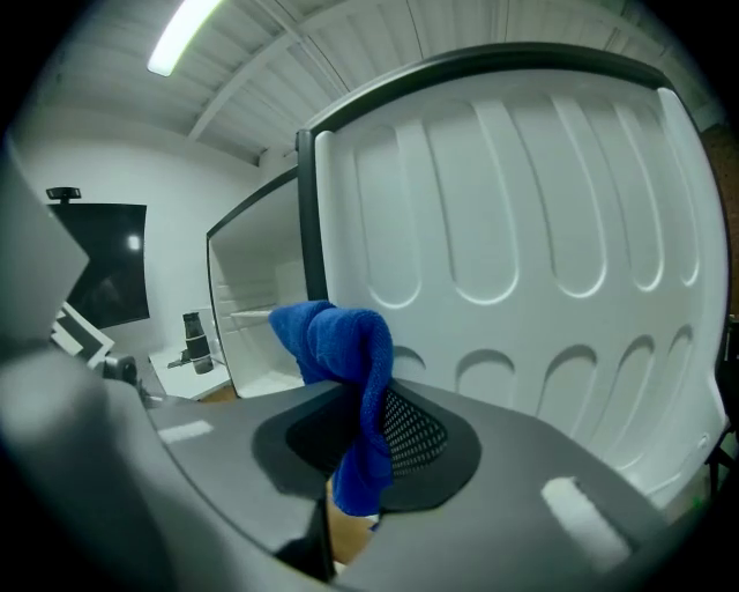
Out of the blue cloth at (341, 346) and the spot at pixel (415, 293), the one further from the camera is the spot at pixel (415, 293).
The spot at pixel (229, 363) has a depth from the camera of 36.5 cm.
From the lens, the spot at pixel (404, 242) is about 11.5 cm away.
